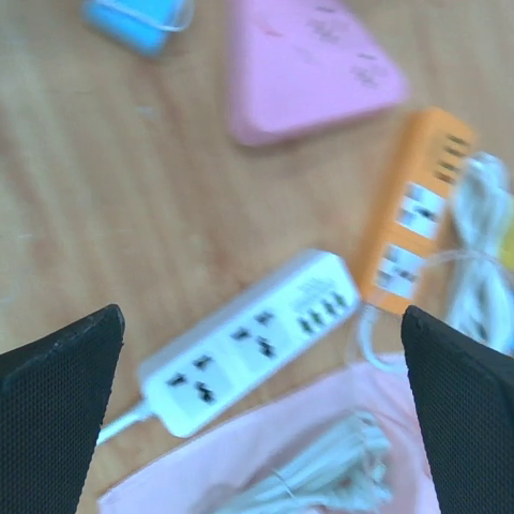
**Question:** Would the teal charger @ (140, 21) be cut away before the middle if you cropped the photo bit by bit from its right side?
**Answer:** No.

**Question:** Suppose a toy car drives from the teal charger straight to the photo's right side. Does it have to cross the middle of the photo?
**Answer:** Yes.

**Question:** In a coordinate system for this image where y increases upward, would the teal charger get a higher y value than the socket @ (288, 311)?
**Answer:** Yes.

